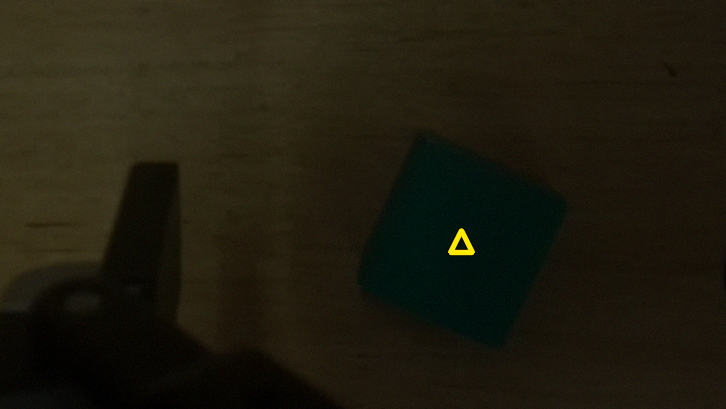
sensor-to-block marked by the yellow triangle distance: 208 mm
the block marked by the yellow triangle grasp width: 33 mm
